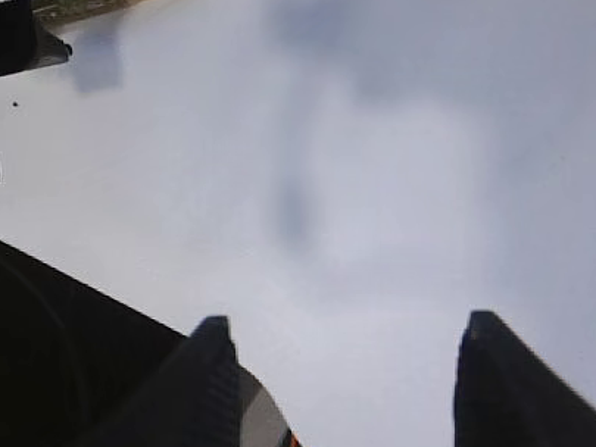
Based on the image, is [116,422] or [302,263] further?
[302,263]

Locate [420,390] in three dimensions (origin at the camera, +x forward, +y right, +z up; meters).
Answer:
(0.330, 0.056, -0.076)

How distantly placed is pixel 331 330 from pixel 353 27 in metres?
0.14

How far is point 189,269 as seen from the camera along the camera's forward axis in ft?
1.10

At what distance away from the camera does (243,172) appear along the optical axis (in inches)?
12.80

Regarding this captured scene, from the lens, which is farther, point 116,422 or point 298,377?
point 298,377

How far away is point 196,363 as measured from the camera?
101 mm

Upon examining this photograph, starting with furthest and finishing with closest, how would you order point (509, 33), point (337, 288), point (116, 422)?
point (337, 288) > point (509, 33) > point (116, 422)

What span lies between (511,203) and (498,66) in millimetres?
60

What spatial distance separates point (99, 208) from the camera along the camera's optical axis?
336mm

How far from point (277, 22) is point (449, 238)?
0.399ft

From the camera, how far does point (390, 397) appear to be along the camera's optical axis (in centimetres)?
33.3

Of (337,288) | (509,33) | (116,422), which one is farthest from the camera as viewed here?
(337,288)

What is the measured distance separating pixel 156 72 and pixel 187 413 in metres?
0.26

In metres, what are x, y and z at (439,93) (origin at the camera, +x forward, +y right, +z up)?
(0.309, 0.061, 0.057)

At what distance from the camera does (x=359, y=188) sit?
31.9 centimetres

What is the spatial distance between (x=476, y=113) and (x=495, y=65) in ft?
0.07

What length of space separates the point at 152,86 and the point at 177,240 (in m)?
0.07

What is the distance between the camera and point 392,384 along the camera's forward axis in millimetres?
331

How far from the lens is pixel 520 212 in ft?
1.02

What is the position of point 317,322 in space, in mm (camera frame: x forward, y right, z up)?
(331, 9, -45)

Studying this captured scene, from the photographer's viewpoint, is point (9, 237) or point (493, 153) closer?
point (493, 153)

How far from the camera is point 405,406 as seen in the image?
1.090 ft
